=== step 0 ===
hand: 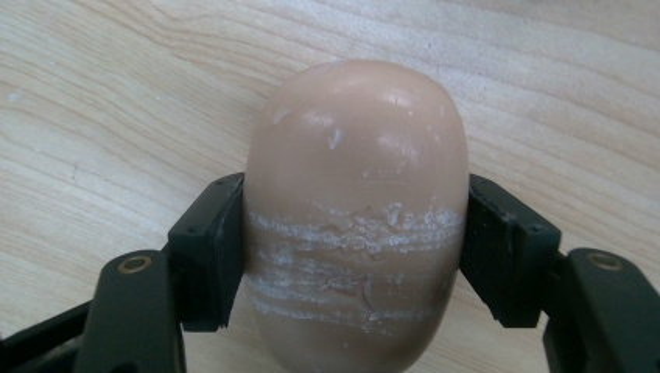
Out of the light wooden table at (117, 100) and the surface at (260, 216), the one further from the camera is the light wooden table at (117, 100).
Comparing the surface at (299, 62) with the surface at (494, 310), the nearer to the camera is the surface at (494, 310).
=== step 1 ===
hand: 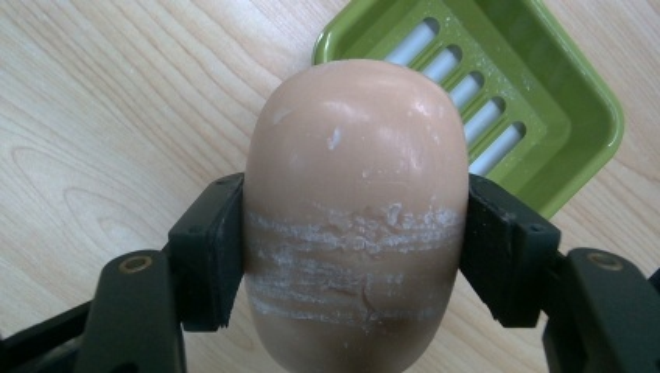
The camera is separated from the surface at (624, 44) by 178 millimeters.
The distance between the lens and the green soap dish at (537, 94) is 166 millimeters.
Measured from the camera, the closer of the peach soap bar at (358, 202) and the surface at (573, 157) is the peach soap bar at (358, 202).
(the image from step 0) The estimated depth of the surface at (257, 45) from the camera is 109 millimeters.
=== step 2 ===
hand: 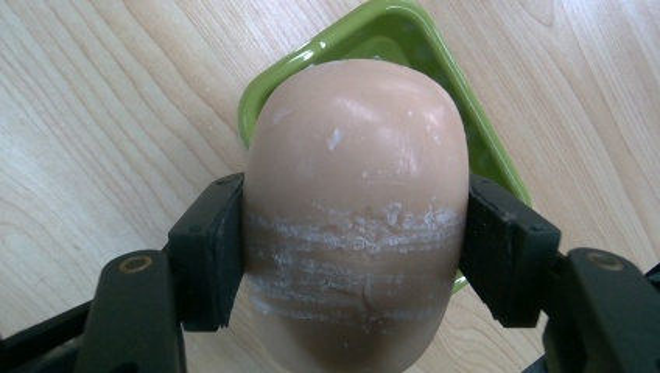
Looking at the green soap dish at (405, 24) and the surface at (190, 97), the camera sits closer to the green soap dish at (405, 24).
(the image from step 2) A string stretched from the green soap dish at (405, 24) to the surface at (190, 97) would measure 103 millimeters.
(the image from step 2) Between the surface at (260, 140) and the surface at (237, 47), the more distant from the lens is the surface at (237, 47).
